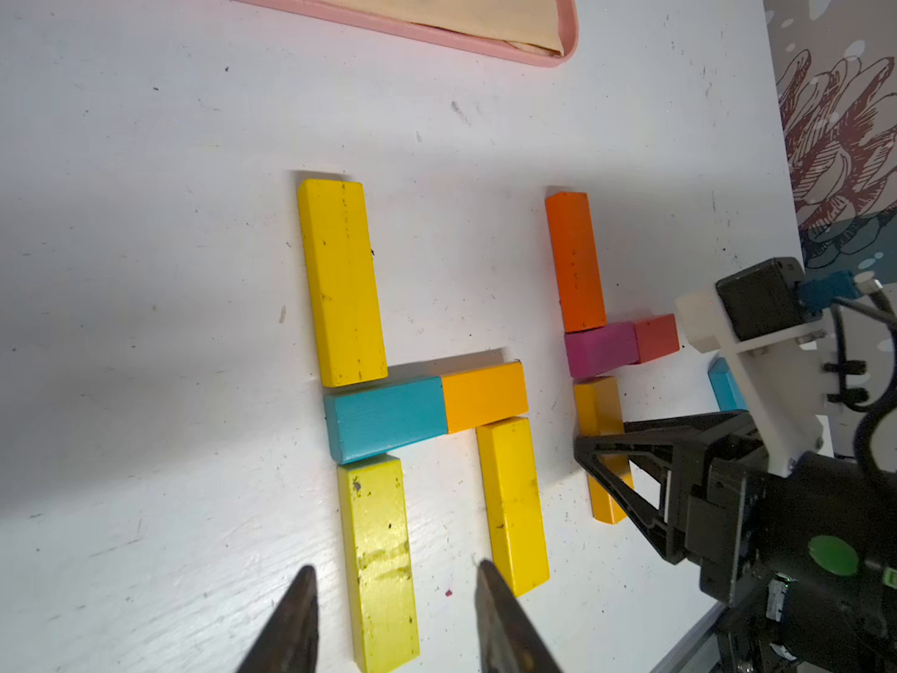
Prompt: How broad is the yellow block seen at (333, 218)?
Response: About 31 millimetres.

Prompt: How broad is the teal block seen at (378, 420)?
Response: About 28 millimetres.

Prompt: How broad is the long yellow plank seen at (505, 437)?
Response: About 32 millimetres.

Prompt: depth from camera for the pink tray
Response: About 236 millimetres.

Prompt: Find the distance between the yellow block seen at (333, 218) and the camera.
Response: About 188 millimetres.

